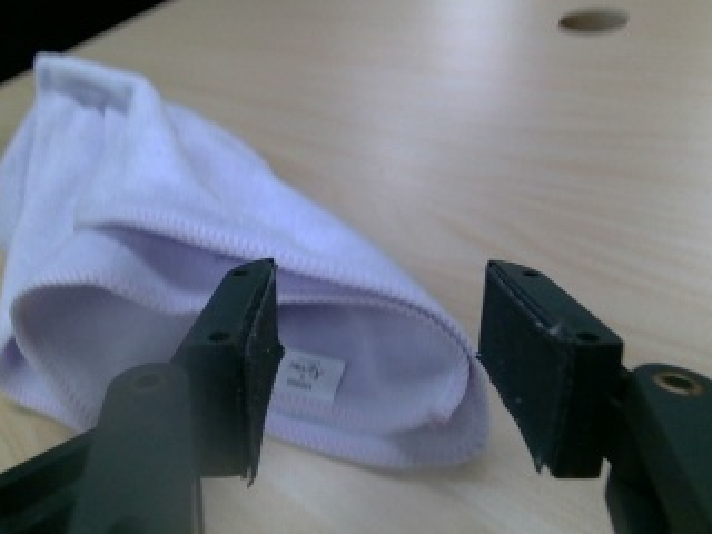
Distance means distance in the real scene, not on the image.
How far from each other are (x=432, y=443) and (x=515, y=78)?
0.27m

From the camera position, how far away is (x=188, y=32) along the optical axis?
0.53m

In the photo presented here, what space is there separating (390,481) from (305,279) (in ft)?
0.27

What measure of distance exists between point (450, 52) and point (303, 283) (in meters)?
0.32

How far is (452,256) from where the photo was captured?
0.763 ft

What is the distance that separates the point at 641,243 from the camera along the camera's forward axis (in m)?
0.22

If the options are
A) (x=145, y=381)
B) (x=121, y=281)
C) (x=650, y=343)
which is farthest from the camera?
(x=650, y=343)

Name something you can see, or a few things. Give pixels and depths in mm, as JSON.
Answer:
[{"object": "small white label", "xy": [312, 374], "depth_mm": 185}]

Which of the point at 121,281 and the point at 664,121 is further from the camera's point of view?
the point at 664,121

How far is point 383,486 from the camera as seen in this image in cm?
16.8

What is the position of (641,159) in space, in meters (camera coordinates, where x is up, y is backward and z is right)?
(0.057, -0.258, 0.149)

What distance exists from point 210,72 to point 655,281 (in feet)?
1.29

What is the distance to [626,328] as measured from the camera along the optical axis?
0.632ft

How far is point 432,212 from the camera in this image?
25.5 centimetres

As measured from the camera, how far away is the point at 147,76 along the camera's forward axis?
0.46 meters

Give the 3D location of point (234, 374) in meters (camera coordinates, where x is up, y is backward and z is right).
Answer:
(-0.016, -0.070, -0.018)

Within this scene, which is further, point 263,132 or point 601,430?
point 263,132

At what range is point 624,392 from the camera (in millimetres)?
69
